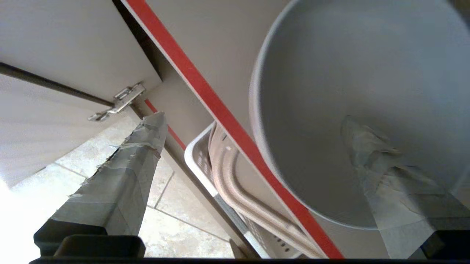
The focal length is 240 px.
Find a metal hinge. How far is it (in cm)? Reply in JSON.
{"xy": [127, 94], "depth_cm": 44.3}
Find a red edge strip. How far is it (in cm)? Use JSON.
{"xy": [149, 18], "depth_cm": 14.8}
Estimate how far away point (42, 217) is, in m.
0.581
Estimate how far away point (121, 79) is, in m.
0.374
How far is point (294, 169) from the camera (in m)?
0.102
